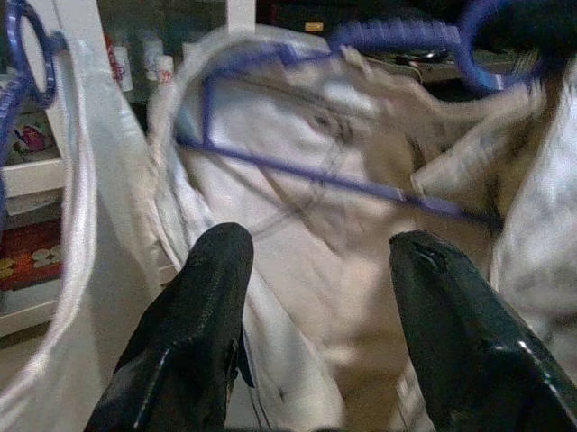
the spot at x=451, y=274 camera range (cm) = 7.2
the spot at x=407, y=292 camera range (cm) = 8.8
the spot at x=345, y=58 camera range (cm) = 17.7
